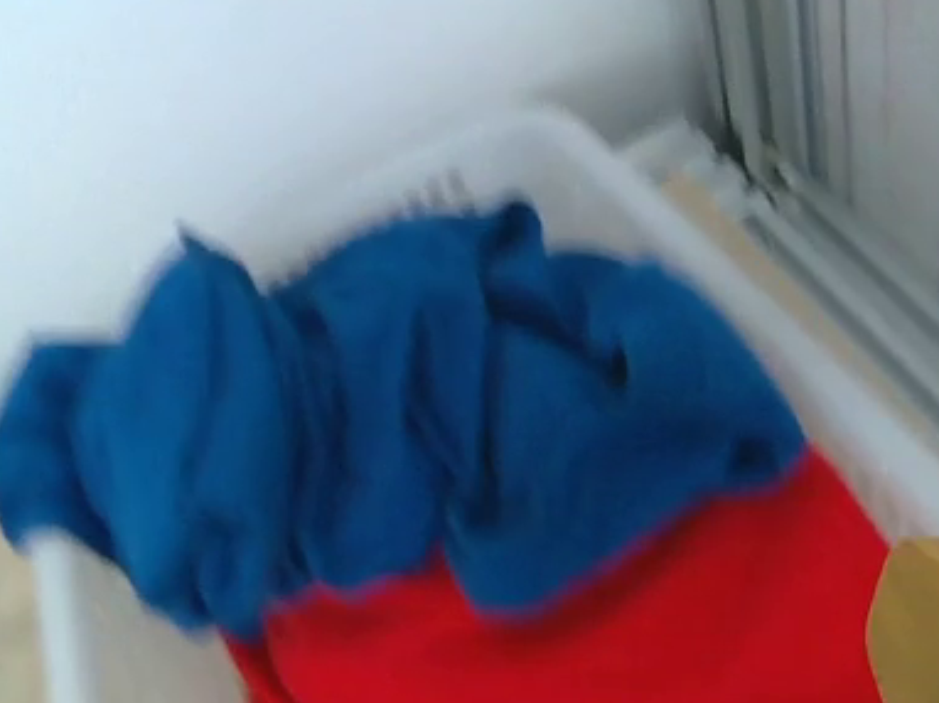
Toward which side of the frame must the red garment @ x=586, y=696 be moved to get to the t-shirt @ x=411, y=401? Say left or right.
left

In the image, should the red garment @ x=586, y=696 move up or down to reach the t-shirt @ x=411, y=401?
up

